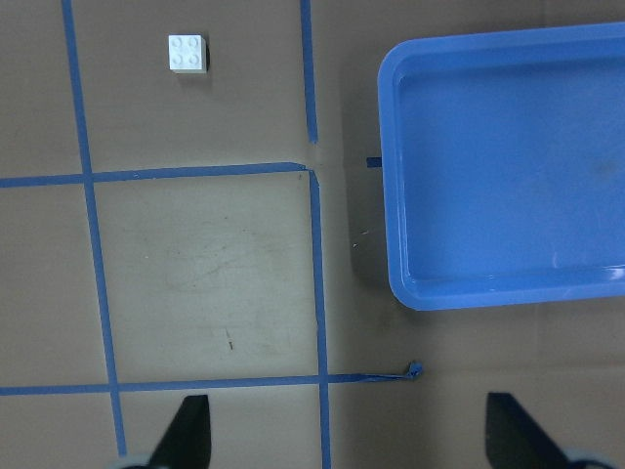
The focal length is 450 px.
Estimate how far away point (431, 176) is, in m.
0.475
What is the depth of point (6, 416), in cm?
52.6
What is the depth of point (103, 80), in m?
0.470
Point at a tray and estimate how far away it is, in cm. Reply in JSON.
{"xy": [502, 124], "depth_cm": 46.6}
